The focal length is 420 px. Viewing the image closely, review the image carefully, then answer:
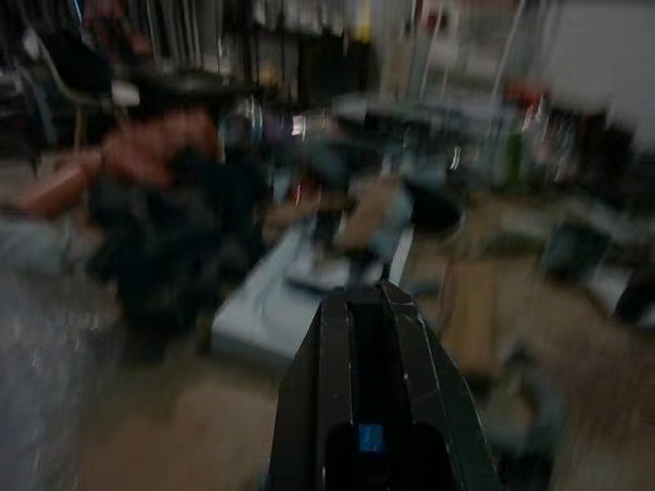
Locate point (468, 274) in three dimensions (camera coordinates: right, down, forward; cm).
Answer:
(11.8, 2.8, 37.0)

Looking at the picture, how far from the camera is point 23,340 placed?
0.648 feet

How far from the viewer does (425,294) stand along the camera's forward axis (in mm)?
346

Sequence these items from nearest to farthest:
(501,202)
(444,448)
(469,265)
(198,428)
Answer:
(444,448) → (198,428) → (469,265) → (501,202)

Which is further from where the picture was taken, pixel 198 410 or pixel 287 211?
pixel 287 211

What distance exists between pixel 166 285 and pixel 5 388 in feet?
0.311

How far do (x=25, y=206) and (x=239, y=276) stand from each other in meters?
0.215

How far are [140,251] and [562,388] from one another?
0.283m

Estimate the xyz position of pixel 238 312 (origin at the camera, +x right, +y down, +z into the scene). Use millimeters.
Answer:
(-64, 47, 279)

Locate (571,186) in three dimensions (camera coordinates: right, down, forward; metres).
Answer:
(0.302, -0.071, 0.532)

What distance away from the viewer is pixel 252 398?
0.245 m

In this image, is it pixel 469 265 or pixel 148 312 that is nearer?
pixel 148 312

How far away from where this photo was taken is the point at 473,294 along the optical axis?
13.40 inches

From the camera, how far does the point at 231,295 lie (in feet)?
0.956

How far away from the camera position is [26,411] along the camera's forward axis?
0.186m

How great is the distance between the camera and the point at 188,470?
20.8 centimetres

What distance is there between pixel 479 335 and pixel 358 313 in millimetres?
231

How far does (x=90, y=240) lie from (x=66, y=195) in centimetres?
16.3

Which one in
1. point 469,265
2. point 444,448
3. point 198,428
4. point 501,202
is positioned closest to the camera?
point 444,448

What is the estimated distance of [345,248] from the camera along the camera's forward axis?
1.180ft

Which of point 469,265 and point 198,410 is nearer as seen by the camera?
point 198,410

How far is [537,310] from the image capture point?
0.338 metres

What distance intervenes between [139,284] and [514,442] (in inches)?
9.07
